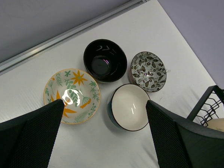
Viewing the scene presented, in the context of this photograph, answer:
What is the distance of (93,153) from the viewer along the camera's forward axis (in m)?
0.355

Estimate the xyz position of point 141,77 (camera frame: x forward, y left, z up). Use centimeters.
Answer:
(44.8, -8.9, 1.8)

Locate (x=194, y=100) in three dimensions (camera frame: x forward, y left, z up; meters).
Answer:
(0.515, -0.290, -0.059)

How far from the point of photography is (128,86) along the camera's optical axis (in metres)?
0.368

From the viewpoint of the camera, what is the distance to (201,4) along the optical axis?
0.470 m

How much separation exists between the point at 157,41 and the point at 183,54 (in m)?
0.116

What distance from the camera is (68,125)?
1.143 feet

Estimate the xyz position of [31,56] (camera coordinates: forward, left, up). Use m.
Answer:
(0.365, 0.202, 0.070)

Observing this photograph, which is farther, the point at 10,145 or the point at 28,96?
the point at 28,96

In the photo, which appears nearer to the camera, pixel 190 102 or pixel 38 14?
pixel 38 14

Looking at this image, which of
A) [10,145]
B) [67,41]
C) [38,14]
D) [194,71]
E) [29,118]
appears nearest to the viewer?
[10,145]

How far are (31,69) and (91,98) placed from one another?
16.1 cm

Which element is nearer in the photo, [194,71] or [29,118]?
[29,118]

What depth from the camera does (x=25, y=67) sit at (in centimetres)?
34.5

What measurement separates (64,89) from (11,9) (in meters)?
0.185

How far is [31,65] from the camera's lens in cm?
35.1

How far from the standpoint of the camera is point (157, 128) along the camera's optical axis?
0.116 meters

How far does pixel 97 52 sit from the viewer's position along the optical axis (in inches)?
15.14

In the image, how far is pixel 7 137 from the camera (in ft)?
0.225

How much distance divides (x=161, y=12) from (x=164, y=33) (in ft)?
0.290

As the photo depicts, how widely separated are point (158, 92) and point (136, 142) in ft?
0.551

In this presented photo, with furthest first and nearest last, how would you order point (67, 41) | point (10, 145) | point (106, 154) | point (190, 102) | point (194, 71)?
1. point (194, 71)
2. point (190, 102)
3. point (67, 41)
4. point (106, 154)
5. point (10, 145)

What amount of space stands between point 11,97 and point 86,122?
0.591 ft
